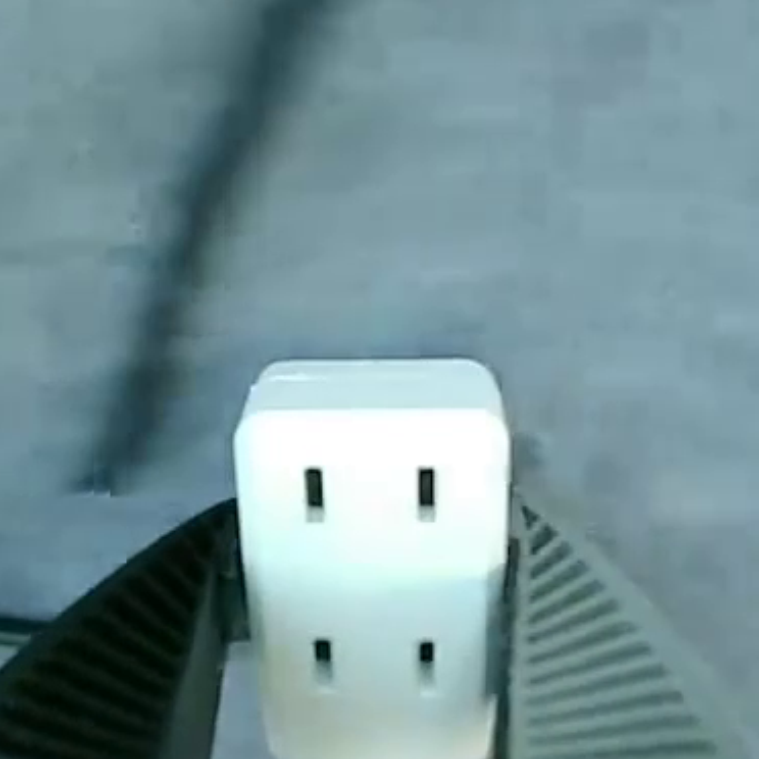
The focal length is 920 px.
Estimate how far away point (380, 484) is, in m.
0.108
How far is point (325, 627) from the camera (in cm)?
11.7
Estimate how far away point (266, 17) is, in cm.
10.4
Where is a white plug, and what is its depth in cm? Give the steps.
Location: (370, 462)
Edge pixels: (245, 574), (502, 574)
Apparent size = 502 - 245 = 257 px
Real size ≈ 3.2 cm
Depth = focal length × real size / apparent size = 920 × 3.2 / 257 = 11.5 cm
